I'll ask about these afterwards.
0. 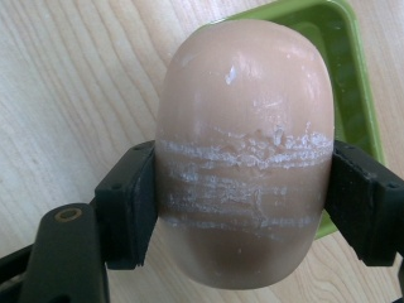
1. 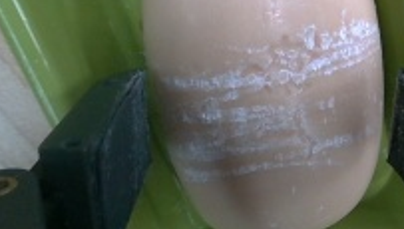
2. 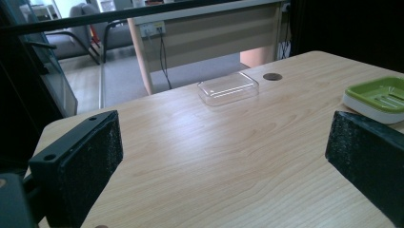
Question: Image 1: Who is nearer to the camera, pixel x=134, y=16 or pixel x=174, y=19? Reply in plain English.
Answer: That's pixel x=174, y=19.

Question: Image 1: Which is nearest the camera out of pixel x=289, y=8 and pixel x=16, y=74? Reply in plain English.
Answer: The closer one is pixel x=289, y=8.

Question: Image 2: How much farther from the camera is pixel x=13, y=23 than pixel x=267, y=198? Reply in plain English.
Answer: Roughly 809 mm.

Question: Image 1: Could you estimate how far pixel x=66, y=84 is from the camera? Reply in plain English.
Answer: It's about 93 mm away.

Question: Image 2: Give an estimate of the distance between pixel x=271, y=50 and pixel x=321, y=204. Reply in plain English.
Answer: I'd say 1688 mm.

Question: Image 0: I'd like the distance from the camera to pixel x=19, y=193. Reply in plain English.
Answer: Close to 174 mm.

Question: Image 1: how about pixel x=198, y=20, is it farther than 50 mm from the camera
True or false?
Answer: True

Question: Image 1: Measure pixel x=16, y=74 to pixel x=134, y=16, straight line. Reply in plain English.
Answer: Around 40 mm.

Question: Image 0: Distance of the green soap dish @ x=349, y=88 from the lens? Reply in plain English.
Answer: Close to 146 mm.

